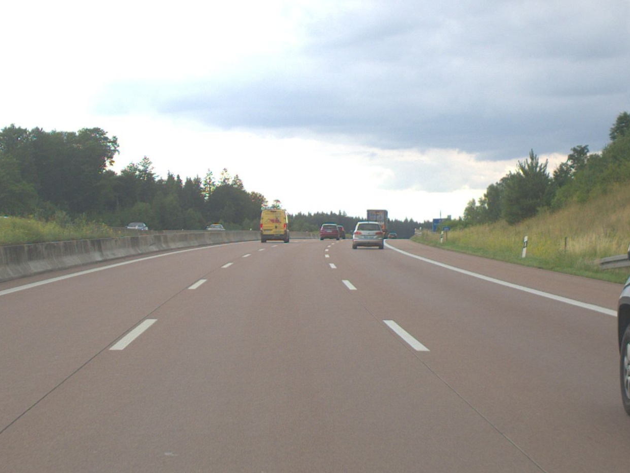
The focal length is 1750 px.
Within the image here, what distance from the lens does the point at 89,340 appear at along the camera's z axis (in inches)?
831

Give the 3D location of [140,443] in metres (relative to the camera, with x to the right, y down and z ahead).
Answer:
(-1.16, 1.37, 11.65)

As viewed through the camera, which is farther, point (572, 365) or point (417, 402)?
point (572, 365)

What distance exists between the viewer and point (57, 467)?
10.6 m

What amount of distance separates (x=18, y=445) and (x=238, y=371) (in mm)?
5888

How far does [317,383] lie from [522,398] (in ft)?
6.68

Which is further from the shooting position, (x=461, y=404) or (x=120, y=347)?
(x=120, y=347)

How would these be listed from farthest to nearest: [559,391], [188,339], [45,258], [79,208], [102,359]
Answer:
[79,208] > [45,258] > [188,339] > [102,359] > [559,391]

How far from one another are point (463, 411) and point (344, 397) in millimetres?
1366

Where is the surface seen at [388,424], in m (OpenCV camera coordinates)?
(0.54, 1.38, 12.93)

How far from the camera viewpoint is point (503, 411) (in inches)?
550

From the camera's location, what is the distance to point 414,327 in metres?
24.3

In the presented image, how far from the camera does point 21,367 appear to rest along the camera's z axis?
57.5ft

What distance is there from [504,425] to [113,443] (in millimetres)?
3043

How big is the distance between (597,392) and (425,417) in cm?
265

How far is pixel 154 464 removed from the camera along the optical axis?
10.8 metres

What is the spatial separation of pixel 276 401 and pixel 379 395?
1039 mm

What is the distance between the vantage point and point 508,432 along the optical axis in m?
12.5

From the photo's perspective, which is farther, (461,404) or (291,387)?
(291,387)

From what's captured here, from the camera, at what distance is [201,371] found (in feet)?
56.3

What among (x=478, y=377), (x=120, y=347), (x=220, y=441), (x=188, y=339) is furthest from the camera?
(x=188, y=339)

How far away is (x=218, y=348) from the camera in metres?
20.1

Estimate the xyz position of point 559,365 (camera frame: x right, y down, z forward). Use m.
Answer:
(2.58, 1.35, 18.45)
